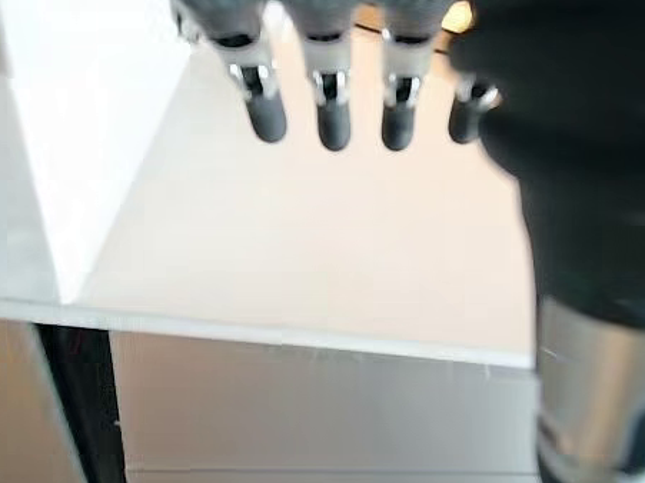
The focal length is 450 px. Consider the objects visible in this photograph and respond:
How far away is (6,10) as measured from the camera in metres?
0.156

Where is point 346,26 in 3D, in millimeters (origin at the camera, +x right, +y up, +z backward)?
(9, 72, -158)

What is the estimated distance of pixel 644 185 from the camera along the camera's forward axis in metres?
0.052

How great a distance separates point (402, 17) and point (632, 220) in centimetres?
10.1

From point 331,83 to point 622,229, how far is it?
0.144m

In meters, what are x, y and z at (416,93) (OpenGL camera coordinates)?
(0.040, 0.061, -0.188)

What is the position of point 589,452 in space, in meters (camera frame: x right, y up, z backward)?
(0.054, -0.043, -0.083)

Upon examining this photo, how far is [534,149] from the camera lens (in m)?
0.061

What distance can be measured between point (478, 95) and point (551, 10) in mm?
87

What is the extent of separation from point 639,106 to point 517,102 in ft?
0.052

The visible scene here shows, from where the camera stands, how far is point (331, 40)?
0.533ft

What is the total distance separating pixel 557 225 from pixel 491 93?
78 millimetres

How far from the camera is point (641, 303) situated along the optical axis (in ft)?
0.204

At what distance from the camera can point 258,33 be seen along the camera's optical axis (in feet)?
0.458

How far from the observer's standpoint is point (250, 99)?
0.554 feet

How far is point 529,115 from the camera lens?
0.060m

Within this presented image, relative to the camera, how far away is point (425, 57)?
163mm
